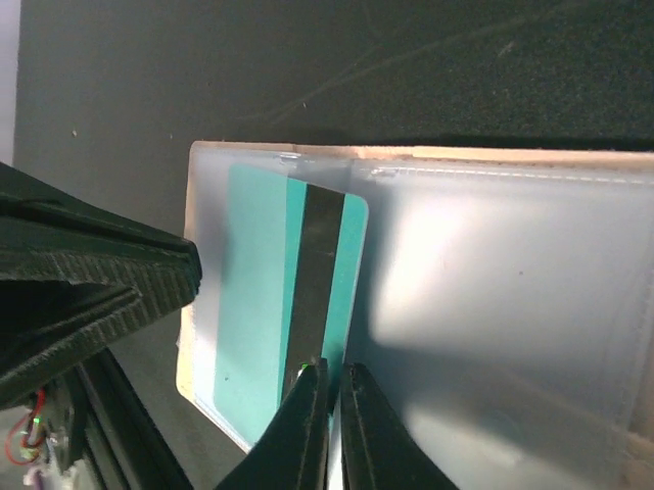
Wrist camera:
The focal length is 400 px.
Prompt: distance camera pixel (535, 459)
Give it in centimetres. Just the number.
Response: 7

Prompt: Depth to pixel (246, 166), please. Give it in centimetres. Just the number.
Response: 13

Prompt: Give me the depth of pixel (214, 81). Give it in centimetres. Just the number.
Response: 15

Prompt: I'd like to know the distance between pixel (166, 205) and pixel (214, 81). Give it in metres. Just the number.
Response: 0.06

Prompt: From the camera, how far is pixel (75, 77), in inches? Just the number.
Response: 11

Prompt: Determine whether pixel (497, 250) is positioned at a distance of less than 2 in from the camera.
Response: Nope

